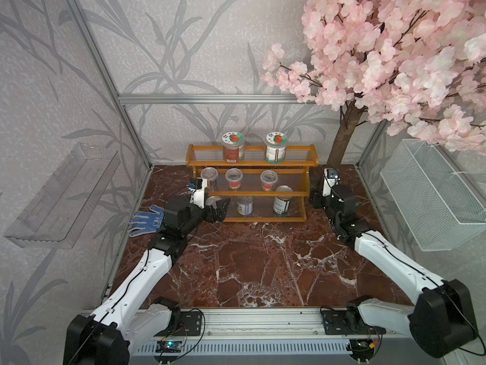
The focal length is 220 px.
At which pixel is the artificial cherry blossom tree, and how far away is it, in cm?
(450, 70), 59.9 cm
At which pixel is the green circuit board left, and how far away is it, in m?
(164, 346), 0.711 m
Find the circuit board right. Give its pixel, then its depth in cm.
(361, 348), 74.1 cm
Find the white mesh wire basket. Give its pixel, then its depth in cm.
(439, 206), 63.0 cm
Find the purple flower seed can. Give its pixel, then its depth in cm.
(245, 205), 95.7 cm
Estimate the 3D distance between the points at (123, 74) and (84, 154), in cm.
35.5
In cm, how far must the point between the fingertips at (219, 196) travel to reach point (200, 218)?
12.6
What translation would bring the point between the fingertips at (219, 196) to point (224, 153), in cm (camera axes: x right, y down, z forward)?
1.6, -15.5, 3.2
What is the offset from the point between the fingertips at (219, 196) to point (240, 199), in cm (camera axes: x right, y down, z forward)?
6.9, 2.4, 18.2
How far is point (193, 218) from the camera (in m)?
0.66
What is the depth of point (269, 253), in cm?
91.5
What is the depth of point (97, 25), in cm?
76.6
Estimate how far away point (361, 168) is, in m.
1.27
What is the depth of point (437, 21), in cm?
44.2
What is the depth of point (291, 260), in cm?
89.3
